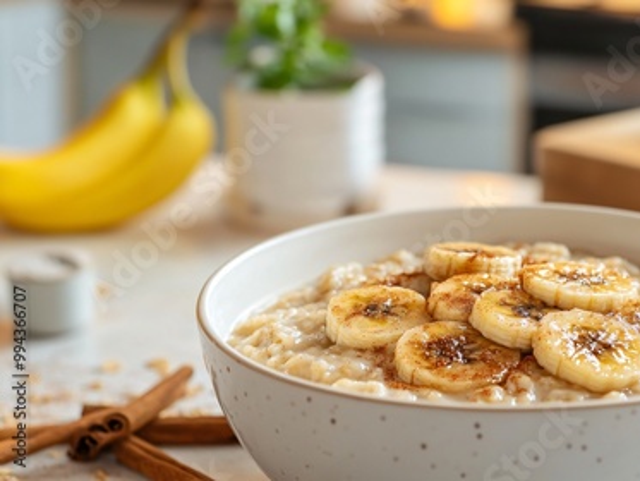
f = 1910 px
Q1. What's the biggest dimension of the banana slice at (452, 358)? Tell me briefly.
A1. Lengthwise, the banana slice at (452, 358) comes in at around 32 millimeters.

